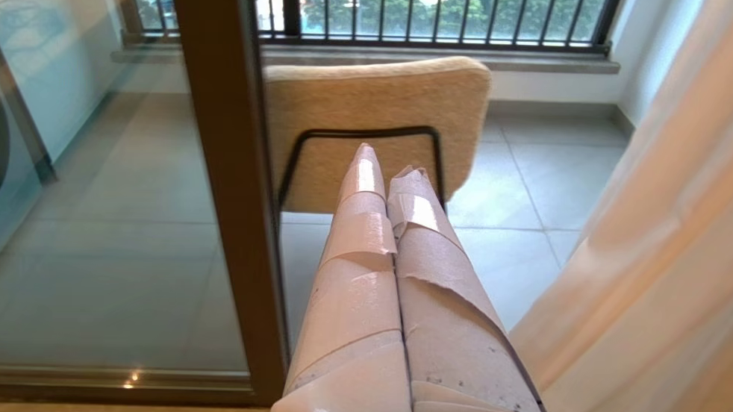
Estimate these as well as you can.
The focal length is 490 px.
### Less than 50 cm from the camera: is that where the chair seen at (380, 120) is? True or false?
False.

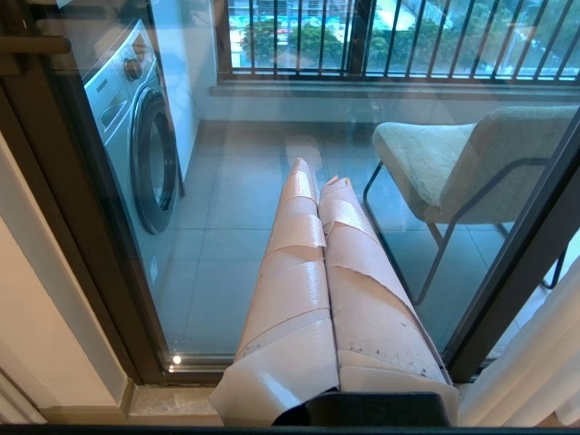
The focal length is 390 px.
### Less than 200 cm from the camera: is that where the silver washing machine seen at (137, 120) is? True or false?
True.

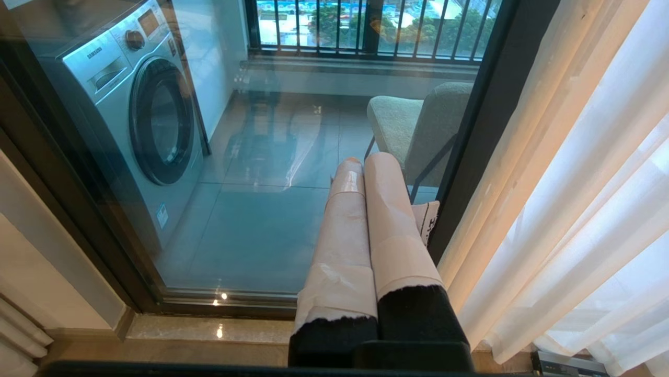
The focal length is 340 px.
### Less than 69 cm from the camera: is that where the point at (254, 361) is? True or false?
False.

